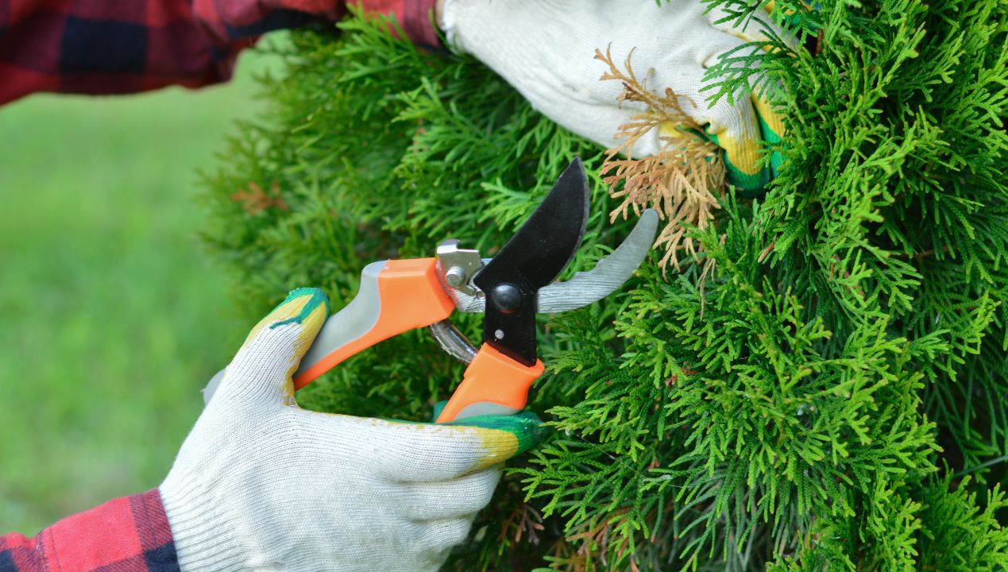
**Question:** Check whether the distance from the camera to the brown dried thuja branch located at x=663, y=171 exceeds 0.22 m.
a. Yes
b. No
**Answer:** a

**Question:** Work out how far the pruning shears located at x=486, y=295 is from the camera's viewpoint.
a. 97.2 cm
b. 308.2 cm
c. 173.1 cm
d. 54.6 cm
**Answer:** d

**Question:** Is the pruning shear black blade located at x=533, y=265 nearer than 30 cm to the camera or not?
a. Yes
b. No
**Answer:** b

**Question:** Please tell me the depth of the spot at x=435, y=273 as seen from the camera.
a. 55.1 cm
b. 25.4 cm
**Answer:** a

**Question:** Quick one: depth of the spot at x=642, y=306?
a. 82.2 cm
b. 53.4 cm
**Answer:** b

